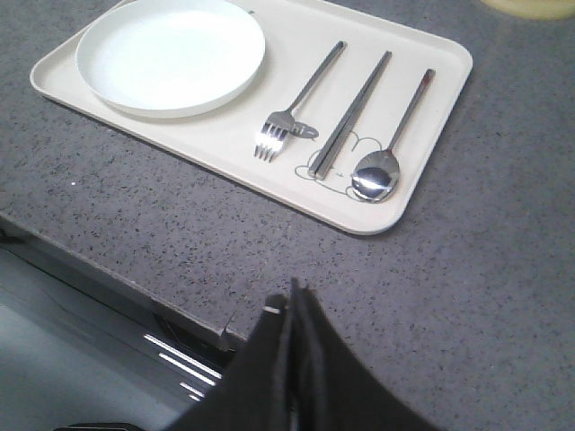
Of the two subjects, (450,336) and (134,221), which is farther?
(134,221)

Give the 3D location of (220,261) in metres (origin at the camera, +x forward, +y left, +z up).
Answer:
(0.331, 0.048, -0.042)

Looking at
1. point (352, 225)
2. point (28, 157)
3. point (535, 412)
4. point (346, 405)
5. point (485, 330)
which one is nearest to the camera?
point (346, 405)

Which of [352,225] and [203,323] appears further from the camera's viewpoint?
[352,225]

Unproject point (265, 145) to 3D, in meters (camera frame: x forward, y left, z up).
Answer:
(0.393, 0.017, 0.054)

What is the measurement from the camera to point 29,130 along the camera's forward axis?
40.4 centimetres

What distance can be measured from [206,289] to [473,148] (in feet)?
0.863

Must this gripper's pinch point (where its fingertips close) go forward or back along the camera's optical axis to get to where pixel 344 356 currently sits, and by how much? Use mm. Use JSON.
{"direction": "back", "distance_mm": 35}

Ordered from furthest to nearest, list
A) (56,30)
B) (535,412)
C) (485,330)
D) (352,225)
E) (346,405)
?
(56,30)
(352,225)
(485,330)
(535,412)
(346,405)

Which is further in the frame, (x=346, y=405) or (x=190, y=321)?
(x=190, y=321)

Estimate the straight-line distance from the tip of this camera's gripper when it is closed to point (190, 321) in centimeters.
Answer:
20.9

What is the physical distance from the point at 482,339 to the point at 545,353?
4.1cm

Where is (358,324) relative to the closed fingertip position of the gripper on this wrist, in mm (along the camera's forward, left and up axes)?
(188, -47, -50)

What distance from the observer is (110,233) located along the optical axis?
343mm

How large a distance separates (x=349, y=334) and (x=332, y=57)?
29.0cm

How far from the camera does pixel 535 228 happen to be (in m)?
0.351

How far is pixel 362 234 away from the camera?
34.1 cm

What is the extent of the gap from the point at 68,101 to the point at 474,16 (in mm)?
450

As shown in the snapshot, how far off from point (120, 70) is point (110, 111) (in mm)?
57

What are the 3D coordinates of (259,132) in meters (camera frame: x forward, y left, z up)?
(0.403, 0.023, 0.066)

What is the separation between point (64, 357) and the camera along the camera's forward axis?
1032 millimetres

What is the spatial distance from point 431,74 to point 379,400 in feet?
1.434

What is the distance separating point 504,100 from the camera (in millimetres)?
435

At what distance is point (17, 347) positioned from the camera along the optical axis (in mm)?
1048

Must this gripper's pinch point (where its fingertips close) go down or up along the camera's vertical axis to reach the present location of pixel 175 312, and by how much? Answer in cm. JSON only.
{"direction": "down", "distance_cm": 4.3}

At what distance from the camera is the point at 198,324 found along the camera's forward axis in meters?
0.306

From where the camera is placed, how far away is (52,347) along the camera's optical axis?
104.5 cm
